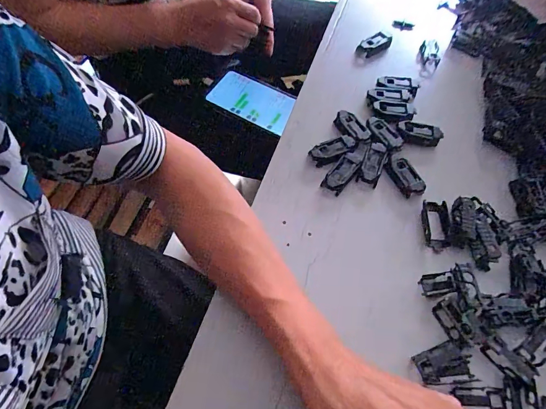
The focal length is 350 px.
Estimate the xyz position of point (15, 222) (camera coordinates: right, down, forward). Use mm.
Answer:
(-157, 11, 213)

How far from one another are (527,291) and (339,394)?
20.0 centimetres

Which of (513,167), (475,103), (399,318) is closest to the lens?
(399,318)

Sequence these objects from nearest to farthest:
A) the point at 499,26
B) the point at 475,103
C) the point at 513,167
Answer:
1. the point at 513,167
2. the point at 475,103
3. the point at 499,26

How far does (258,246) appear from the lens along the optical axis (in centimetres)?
27.9

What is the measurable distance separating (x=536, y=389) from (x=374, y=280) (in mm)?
140

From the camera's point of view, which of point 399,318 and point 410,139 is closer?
point 399,318

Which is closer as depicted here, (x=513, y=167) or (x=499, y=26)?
(x=513, y=167)

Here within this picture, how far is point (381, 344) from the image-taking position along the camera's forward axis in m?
0.286

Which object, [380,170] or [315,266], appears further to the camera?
[380,170]

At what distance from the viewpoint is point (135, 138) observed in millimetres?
262

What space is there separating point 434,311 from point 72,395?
0.348m

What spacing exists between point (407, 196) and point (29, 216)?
12.61 inches

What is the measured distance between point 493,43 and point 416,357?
433 mm

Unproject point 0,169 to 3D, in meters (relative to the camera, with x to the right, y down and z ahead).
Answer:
(-0.152, -0.020, 0.195)

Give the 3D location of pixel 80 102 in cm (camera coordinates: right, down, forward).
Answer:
(-12.3, -6.6, 22.4)

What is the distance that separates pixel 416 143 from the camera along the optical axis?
383 millimetres

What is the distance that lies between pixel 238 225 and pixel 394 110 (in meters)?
0.242

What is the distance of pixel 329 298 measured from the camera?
30.7 cm

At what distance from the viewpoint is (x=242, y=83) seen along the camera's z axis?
22.10 inches

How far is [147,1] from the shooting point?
506 millimetres

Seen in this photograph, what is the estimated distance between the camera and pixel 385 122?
15.41 inches

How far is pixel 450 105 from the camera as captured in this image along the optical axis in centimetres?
40.9
